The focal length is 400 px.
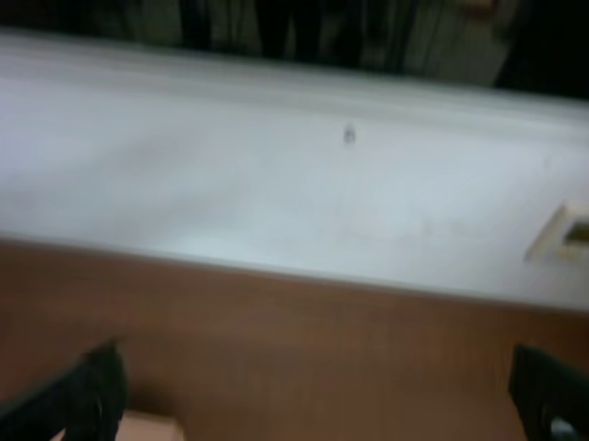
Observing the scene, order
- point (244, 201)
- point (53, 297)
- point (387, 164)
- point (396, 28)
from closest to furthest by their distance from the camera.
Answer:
point (396, 28) → point (387, 164) → point (244, 201) → point (53, 297)

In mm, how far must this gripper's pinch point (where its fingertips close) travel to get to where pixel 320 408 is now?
577

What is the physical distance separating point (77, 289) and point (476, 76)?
74.3cm

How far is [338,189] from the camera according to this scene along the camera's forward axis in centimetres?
62.2

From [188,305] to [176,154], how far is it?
10.78 inches

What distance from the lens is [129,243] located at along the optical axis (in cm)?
79.6

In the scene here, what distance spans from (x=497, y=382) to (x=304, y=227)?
0.421 metres

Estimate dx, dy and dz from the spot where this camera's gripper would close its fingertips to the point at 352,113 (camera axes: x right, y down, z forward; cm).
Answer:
(7.1, -17.7, 42.9)

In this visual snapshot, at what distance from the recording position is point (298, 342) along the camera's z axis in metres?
0.686

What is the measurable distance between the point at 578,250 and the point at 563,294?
0.446 feet

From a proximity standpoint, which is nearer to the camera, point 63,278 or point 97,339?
point 97,339

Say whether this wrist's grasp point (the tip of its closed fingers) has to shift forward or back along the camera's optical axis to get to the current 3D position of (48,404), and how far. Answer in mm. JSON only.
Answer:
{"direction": "back", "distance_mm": 24}

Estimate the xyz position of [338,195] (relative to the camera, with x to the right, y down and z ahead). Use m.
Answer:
(0.070, -0.040, 0.630)

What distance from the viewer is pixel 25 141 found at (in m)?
0.638

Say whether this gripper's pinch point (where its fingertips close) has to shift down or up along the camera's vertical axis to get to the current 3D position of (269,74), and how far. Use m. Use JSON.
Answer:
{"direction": "up", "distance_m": 0.225}

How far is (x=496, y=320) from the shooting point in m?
0.731

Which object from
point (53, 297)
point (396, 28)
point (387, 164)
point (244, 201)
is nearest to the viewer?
point (396, 28)

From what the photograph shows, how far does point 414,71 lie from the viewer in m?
0.536

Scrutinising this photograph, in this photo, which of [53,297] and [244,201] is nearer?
[244,201]

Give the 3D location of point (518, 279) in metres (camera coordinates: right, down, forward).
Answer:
(0.424, 0.113, 0.723)

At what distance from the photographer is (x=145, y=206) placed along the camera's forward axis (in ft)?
2.333

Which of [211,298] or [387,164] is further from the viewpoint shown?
[211,298]

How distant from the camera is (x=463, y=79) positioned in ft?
1.728

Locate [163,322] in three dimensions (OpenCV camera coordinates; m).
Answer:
(-0.222, 0.176, 0.699)

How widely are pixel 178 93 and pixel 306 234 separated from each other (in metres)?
0.310

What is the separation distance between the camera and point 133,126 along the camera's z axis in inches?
23.18

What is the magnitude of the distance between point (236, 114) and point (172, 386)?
42.2 cm
